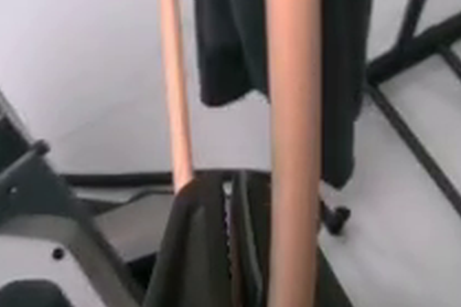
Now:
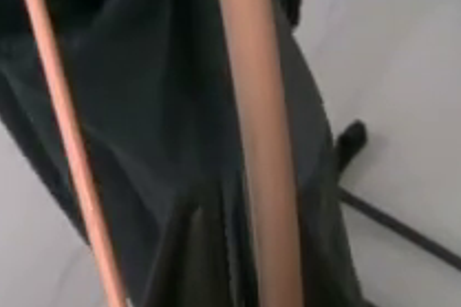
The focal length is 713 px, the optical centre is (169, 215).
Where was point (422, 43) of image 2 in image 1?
out of view
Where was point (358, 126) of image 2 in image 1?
out of view
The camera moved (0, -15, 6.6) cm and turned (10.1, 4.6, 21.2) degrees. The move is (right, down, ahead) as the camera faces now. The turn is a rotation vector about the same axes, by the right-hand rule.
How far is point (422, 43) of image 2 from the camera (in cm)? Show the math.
In image 1: out of view, so can't triangulate
Estimated depth ≈ 130.6 cm
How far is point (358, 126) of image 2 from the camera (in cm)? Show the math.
In image 1: out of view, so can't triangulate
Estimated depth ≈ 122.1 cm
